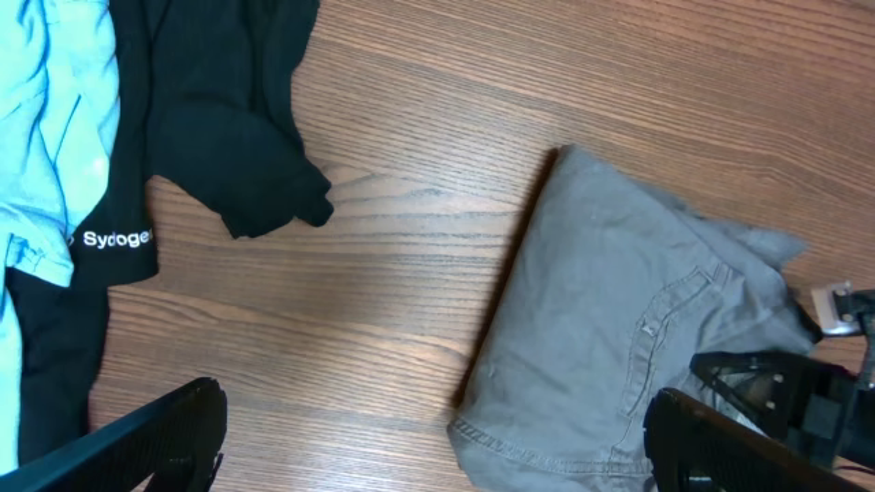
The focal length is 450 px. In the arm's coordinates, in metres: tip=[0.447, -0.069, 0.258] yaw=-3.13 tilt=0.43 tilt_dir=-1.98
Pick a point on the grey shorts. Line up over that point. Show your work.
Grey shorts: pixel (645, 284)
Spot straight below the gripper: (375, 267)
Offset right in the image ≈ 0.223 m
Offset up in the image ≈ -0.014 m
Image right, in the arm's axes = (cos(yaw), sin(yaw)) = (cos(-3.13), sin(-3.13)) = (-1.000, -0.012)
Image up, in the arm's axes = (-sin(yaw), cos(yaw)) = (0.012, -1.000)
Move = offset right * image right + offset up * image up = 0.223 * (-1.000, -0.012) + (-0.014) * (0.012, -1.000) = (-0.223, 0.011) m
New position = tip + move = (0.447, -0.069) + (-0.223, 0.011) = (0.224, -0.058) m
Length of the move = sqrt((-0.223)^2 + 0.011^2) = 0.223 m
Lined up already (within 0.02 m)? 0.223 >= 0.02, so no
